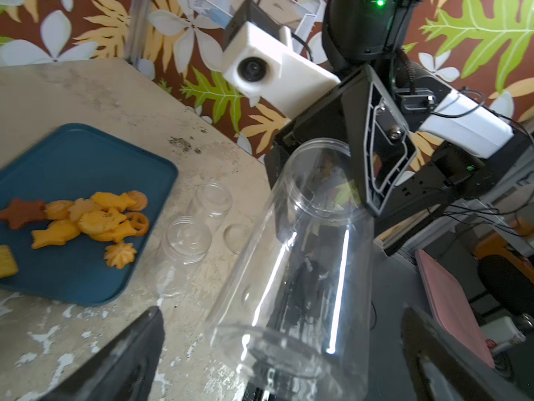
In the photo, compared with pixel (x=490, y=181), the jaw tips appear lower.
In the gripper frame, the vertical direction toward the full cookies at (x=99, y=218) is down.
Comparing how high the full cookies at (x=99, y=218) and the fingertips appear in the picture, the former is higher.
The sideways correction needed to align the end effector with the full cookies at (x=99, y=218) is 0.27 m to the left.
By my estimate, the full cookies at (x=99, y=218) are 0.36 m from the camera.
